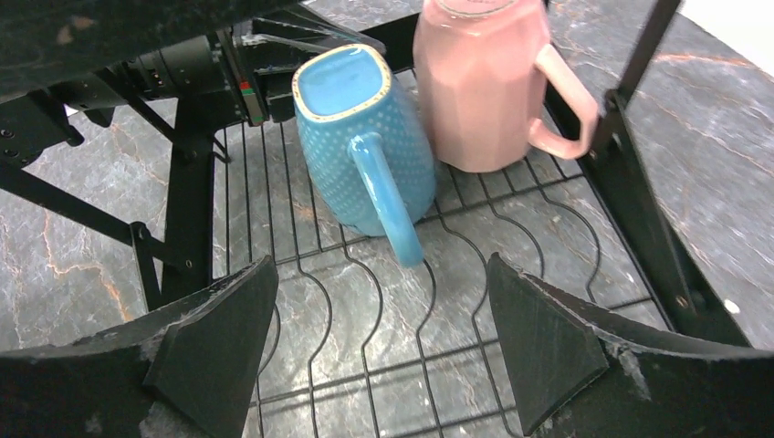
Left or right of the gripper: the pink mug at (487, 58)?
Right.
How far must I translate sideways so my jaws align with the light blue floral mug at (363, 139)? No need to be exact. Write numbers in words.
Nine millimetres left.
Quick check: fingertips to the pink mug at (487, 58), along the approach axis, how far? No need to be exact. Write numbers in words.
One hundred twenty-five millimetres.
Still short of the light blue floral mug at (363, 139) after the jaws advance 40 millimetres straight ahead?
Yes.
